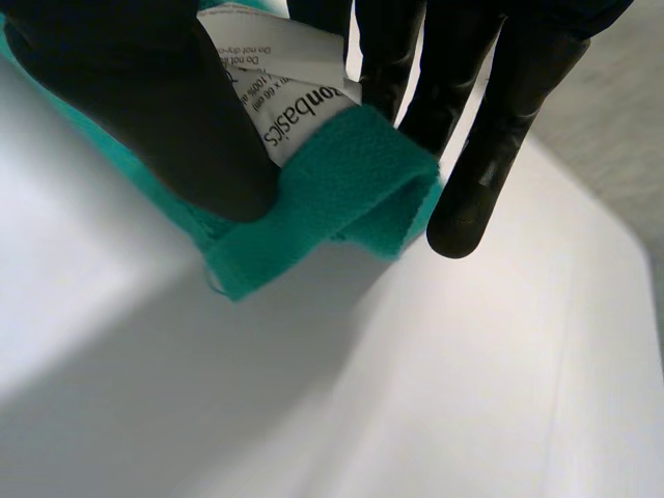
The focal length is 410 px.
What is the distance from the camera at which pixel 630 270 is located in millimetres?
535

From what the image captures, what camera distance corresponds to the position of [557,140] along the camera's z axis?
59.7 centimetres

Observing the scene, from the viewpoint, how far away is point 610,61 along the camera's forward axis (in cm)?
52.7

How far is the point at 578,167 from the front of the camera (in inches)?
23.63

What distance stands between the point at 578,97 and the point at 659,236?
0.238m

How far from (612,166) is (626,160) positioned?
0.017 m

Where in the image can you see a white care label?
(295, 89)

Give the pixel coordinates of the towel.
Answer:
(332, 198)

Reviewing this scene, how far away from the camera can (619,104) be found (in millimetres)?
542

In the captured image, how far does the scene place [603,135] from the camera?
56.7 cm

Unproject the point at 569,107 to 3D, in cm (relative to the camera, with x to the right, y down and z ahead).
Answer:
(33.9, -19.5, 57.2)

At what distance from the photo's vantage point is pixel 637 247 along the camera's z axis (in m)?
0.605

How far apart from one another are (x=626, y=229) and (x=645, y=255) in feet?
0.169

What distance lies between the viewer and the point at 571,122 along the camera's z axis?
57.9cm

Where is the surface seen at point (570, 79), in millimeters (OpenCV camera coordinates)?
(332, -228, 556)
